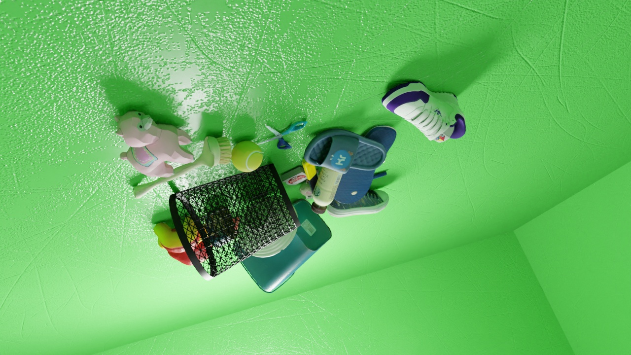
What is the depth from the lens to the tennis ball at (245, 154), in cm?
93.9
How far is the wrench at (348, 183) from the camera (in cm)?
130.9
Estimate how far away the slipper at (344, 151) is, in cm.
104.9
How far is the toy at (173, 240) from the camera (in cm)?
127.5
